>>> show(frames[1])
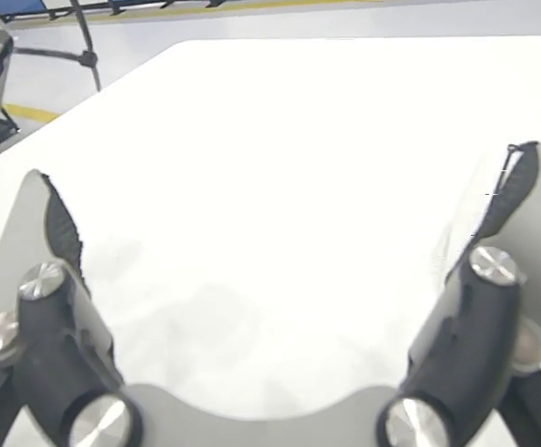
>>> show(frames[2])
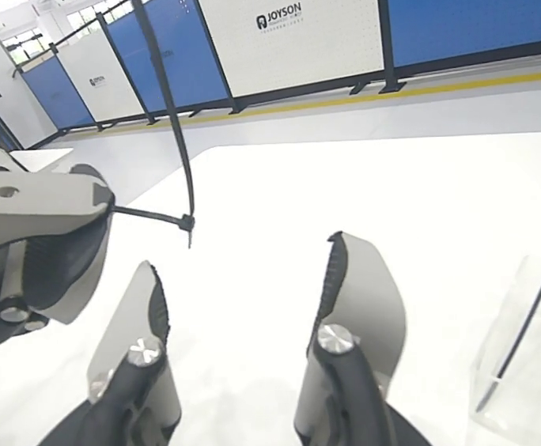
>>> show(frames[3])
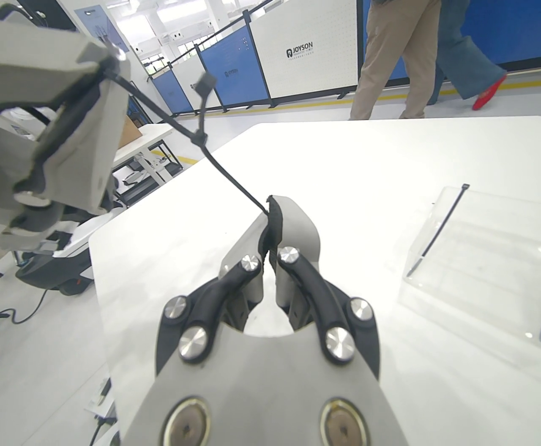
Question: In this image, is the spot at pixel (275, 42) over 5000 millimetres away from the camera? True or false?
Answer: false

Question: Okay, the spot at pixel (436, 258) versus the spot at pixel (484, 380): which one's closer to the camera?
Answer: the spot at pixel (484, 380)

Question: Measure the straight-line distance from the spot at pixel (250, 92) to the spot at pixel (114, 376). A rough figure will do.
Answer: 3389 millimetres

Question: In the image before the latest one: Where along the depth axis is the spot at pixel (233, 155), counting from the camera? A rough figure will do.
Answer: 603 millimetres

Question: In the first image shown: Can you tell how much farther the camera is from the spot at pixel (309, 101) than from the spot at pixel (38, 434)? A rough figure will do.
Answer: 142 millimetres

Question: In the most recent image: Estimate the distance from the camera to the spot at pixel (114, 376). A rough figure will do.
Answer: 201 millimetres

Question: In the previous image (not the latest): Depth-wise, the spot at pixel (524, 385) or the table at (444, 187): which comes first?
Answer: the spot at pixel (524, 385)

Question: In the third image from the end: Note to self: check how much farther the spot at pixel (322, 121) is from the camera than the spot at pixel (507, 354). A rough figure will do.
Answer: 312 millimetres

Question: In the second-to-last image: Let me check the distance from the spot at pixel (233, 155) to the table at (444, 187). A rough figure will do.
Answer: 348 millimetres

